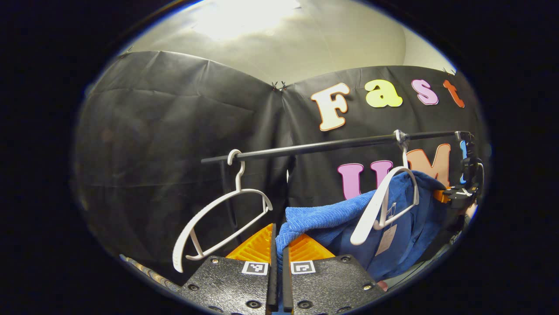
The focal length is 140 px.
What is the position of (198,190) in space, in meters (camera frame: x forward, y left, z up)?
(0.444, 0.302, -0.133)

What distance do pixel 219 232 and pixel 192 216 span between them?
16.0 centimetres

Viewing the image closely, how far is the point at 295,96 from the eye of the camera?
1116 mm

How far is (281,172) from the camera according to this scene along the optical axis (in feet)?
3.090

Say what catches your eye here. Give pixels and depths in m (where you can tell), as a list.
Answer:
- black rail (332,145): 0.246 m
- white hanger (380,205)

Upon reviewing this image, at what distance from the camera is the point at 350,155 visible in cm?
77.7

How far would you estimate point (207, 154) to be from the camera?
513 mm

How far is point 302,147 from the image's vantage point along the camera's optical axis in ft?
0.836

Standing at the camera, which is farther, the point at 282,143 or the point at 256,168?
the point at 282,143

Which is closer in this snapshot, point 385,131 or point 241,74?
point 385,131

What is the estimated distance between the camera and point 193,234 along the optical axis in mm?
126

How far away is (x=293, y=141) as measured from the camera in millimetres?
1080

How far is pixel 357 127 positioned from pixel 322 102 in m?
0.345

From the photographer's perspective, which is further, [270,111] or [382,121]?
[270,111]

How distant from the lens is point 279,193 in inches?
35.20

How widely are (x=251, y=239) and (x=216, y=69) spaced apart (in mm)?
913

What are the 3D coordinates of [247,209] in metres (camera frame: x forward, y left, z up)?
(0.643, 0.157, -0.284)

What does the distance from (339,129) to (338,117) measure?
0.092 metres
